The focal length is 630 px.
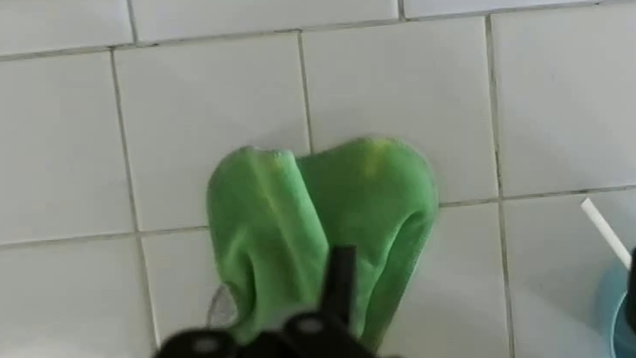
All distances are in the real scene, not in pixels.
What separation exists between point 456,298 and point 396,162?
0.095 m

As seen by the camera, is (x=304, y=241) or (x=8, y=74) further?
(x=8, y=74)

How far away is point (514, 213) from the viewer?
37.8 centimetres

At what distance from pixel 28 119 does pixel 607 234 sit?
0.356m

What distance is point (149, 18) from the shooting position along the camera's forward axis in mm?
386

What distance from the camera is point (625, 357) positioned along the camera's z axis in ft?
1.157

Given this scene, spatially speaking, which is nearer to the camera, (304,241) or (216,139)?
(304,241)

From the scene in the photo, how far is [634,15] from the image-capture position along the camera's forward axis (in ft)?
1.181

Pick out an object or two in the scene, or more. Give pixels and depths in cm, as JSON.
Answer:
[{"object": "green cloth", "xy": [274, 231], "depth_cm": 37.3}]

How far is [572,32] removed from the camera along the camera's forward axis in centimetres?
36.4

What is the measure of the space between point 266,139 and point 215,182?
1.56 inches

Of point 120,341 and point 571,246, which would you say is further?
point 120,341

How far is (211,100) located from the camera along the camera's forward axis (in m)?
0.387

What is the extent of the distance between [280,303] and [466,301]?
0.379ft

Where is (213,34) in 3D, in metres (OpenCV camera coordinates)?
(-0.061, -0.085, 0.384)

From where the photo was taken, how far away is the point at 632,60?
363 millimetres

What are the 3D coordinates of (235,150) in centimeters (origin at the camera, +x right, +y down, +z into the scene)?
(-4.8, -1.7, 38.6)

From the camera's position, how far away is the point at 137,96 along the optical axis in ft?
1.282
